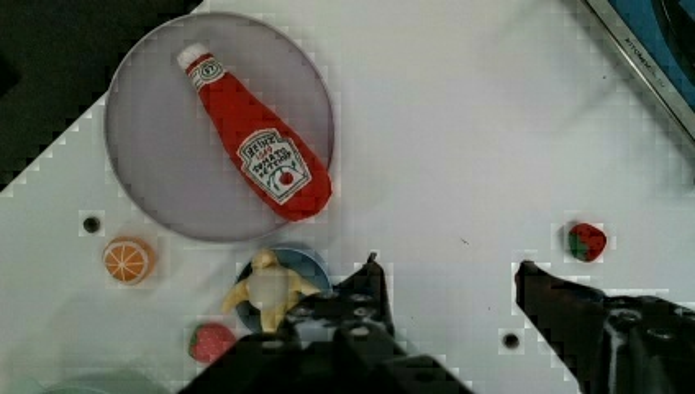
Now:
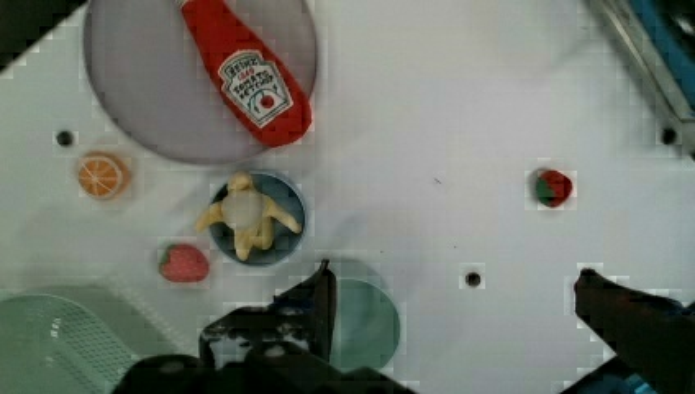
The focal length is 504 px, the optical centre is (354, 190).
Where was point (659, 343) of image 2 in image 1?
on the gripper
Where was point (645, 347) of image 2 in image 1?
on the gripper
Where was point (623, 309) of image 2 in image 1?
on the gripper
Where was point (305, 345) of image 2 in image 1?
on the gripper
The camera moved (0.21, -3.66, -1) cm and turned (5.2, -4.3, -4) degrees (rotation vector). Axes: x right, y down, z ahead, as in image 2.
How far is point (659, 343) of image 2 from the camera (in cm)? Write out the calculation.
Same point in image 1: it moves with the camera, so can't triangulate
Depth ~ 12.6 cm
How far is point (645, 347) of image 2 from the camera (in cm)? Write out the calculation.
Same point in image 1: it moves with the camera, so can't triangulate
Depth ~ 13.1 cm
